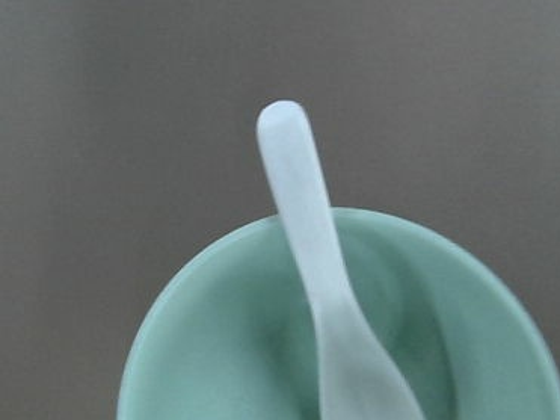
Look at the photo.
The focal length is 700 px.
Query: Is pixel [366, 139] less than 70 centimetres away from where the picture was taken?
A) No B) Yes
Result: B) Yes
